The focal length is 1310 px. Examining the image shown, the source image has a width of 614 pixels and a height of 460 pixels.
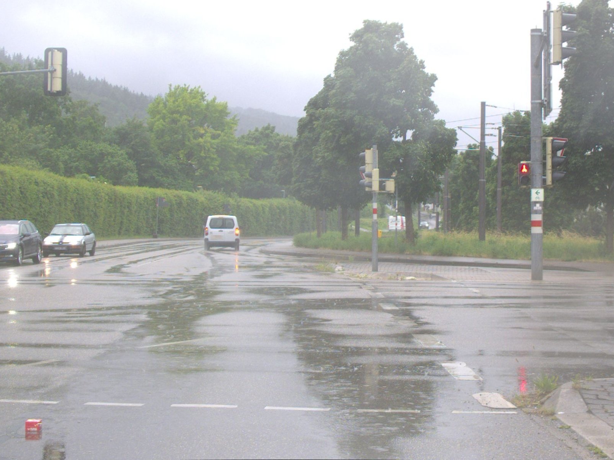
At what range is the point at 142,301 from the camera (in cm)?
2207

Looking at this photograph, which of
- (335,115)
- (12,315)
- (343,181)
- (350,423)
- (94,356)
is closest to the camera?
(350,423)

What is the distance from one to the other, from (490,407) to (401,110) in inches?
1689

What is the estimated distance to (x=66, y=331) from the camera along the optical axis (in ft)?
54.2

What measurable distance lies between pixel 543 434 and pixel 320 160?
54.9m

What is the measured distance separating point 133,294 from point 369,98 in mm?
29823

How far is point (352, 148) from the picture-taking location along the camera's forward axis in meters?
53.4

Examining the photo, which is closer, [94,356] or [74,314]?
[94,356]

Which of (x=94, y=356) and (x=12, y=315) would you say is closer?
(x=94, y=356)

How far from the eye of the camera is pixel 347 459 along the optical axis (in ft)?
26.4

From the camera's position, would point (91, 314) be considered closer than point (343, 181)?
Yes

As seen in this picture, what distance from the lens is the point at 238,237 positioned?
66.5 m

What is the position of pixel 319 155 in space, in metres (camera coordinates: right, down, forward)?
(0.62, -3.57, 63.71)

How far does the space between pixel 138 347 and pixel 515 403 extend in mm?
5059

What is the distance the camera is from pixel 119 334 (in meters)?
16.2

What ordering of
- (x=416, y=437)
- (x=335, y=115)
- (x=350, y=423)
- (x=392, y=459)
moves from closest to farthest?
(x=392, y=459) → (x=416, y=437) → (x=350, y=423) → (x=335, y=115)

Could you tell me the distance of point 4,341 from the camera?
15.5m

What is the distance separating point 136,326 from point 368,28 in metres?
39.3

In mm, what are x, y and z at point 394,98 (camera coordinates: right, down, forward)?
(3485, -5228, 52542)

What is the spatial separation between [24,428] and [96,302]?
13.1 m

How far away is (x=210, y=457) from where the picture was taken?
26.7 ft

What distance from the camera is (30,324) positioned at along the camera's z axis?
17.6 metres

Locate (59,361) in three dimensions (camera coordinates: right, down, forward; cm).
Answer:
(-254, 134, 1343)
